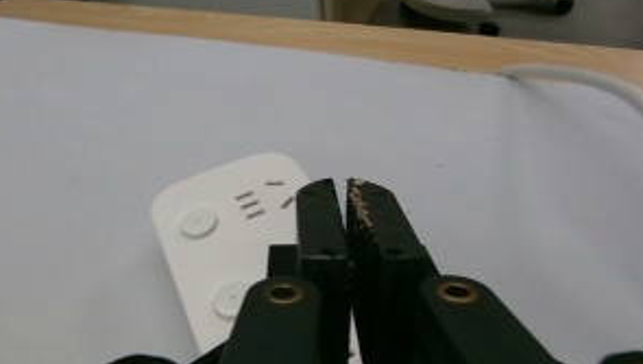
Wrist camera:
Input: Let me know how far beyond pixel (59,321) pixel (600,62) sits along the viewing direction.
[a] 166 millimeters
[b] 88 millimeters
Output: a
Input: the depth at pixel (160,101)?
[a] 45 millimeters
[b] 86 millimeters
[c] 167 millimeters
[d] 323 millimeters
Output: d
Input: Can you tell how far pixel (166,293) is from the camera?
[a] 534 millimeters
[b] 122 millimeters
[c] 199 millimeters
[d] 326 millimeters
Output: c
Input: How far is pixel (600,62) located from pixel (262,275)?
[a] 447 millimeters
[b] 319 millimeters
[c] 880 millimeters
[d] 628 millimeters
Output: b
Input: Pixel (489,105): less than 200 millimeters from camera?
[a] Yes
[b] No
Output: b
Input: How far back from the lens is pixel (391,155)?
[a] 119 millimeters
[b] 260 millimeters
[c] 570 millimeters
Output: b
